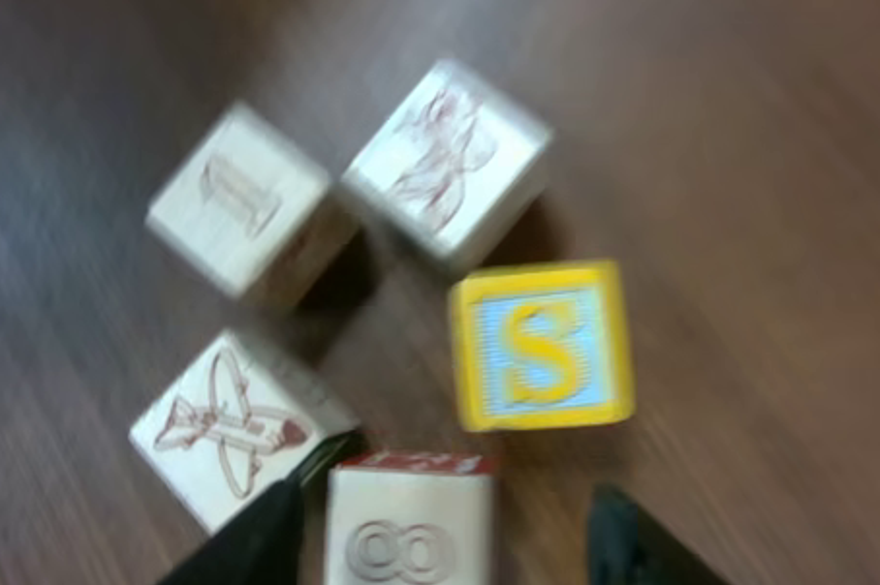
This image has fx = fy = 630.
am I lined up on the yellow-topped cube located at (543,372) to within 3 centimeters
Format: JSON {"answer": true}
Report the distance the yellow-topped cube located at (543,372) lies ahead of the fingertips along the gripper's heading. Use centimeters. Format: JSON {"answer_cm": 3.0}
